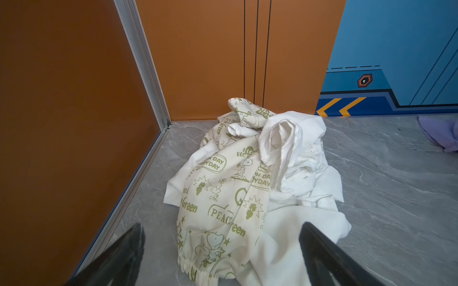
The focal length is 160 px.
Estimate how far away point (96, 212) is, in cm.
37.8
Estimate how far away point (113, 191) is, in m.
0.427
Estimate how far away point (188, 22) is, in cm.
48.7
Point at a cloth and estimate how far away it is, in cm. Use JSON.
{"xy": [232, 243], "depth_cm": 24.8}
